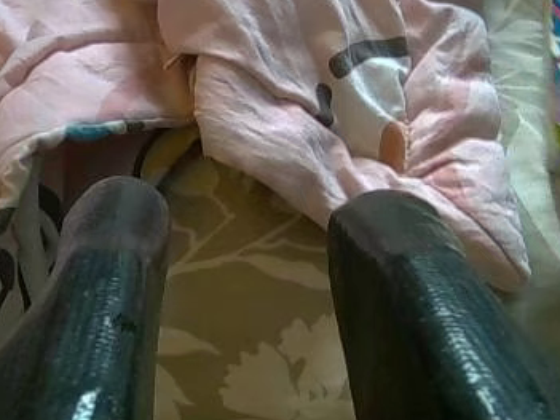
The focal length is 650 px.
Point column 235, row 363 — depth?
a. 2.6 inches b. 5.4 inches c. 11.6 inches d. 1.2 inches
c

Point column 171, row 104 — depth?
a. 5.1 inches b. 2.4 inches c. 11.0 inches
c

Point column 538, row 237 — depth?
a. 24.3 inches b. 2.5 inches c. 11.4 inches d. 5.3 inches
c

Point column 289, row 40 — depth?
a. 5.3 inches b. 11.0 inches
b

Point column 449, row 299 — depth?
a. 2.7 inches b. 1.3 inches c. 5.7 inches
a

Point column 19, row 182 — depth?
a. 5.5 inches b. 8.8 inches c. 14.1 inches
b

